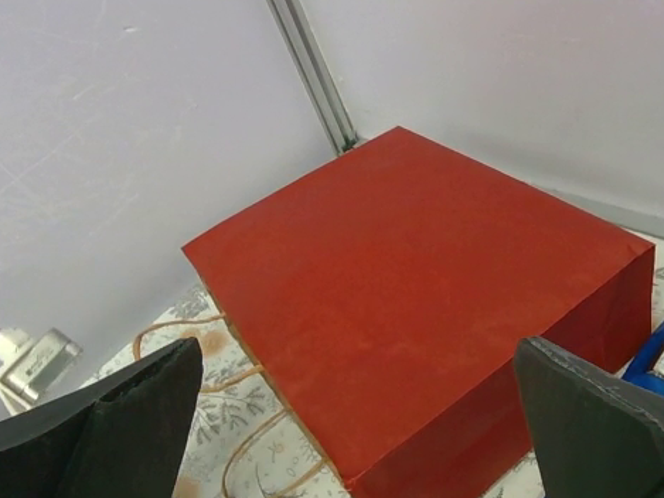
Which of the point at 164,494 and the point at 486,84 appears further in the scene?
the point at 486,84

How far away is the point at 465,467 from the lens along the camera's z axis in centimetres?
36.9

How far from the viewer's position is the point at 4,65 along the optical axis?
58.6cm

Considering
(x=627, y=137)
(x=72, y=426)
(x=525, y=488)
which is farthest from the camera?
(x=627, y=137)

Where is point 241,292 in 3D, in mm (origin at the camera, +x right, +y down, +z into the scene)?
(-74, 36, 462)

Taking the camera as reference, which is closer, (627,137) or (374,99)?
(627,137)

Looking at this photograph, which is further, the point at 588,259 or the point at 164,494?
the point at 588,259

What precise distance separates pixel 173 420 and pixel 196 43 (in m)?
0.654

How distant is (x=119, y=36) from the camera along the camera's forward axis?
644mm

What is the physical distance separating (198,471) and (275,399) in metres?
0.097

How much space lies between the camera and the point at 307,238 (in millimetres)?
490

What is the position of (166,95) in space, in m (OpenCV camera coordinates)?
(-0.201, -0.186, 0.697)

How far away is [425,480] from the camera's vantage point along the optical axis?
0.350 m

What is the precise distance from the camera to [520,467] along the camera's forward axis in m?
0.405

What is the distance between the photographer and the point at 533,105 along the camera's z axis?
22.35 inches

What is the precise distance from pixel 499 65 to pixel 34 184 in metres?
0.518

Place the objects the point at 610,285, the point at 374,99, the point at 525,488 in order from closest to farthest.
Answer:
the point at 610,285
the point at 525,488
the point at 374,99

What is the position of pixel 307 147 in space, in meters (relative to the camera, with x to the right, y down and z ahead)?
(-0.035, -0.152, 0.853)

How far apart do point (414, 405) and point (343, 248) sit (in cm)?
16.7

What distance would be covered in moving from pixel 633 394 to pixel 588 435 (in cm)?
1.1

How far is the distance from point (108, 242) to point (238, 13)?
0.331 metres

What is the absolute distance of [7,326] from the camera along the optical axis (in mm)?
661

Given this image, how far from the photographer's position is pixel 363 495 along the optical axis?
323 millimetres
